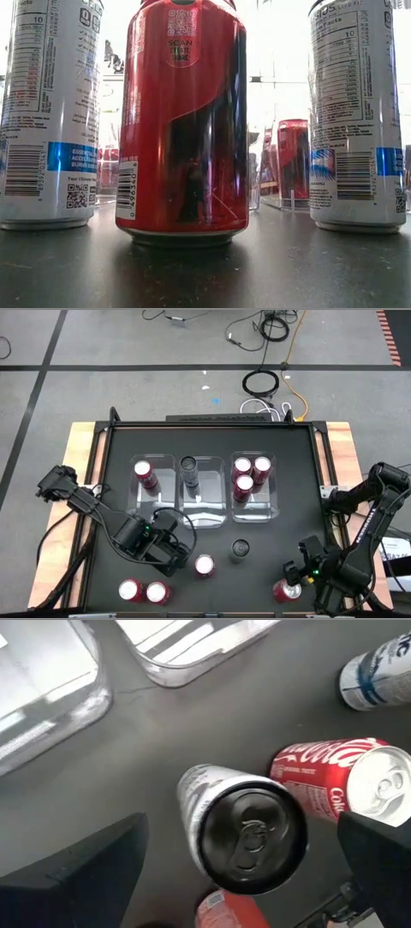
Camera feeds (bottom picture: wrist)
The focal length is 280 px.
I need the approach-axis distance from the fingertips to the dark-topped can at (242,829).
Projected onto the approach axis, the distance from the fingertips to the dark-topped can at (242,829) comes to 1.6 cm.

